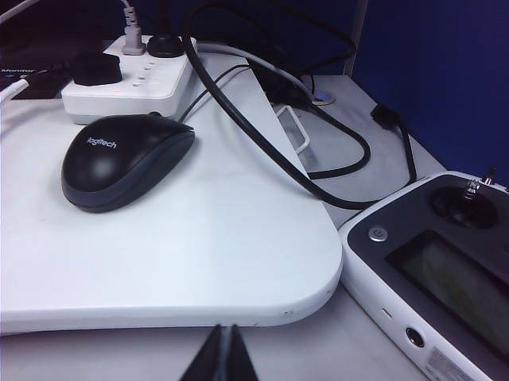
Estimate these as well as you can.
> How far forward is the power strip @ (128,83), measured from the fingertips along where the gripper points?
Around 24.6 cm
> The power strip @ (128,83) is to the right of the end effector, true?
No
